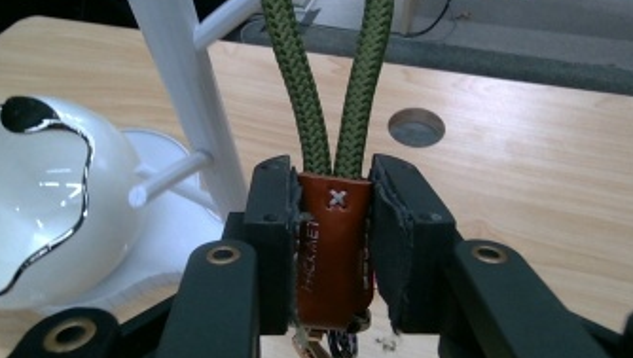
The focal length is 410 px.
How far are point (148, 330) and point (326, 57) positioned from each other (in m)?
0.41

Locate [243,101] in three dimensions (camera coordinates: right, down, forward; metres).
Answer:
(-0.073, -0.077, 0.406)

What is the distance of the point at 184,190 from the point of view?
22.0cm

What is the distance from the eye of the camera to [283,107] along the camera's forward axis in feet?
1.30

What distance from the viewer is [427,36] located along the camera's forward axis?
1.50 meters

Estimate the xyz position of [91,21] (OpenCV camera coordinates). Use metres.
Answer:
(-0.758, -0.531, 1.336)

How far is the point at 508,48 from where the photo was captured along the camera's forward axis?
4.671 ft

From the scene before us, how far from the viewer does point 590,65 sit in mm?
1344

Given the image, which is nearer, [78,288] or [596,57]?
[78,288]

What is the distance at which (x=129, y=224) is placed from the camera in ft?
0.82

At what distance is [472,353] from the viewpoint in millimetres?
69

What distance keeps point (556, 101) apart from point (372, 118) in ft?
0.54

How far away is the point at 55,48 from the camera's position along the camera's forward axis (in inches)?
19.20

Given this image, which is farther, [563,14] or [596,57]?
[563,14]

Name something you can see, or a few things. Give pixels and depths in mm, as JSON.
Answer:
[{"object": "keychain", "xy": [332, 233], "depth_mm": 91}]

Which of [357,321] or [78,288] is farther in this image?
[78,288]

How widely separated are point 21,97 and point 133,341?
243 mm

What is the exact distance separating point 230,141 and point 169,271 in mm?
144
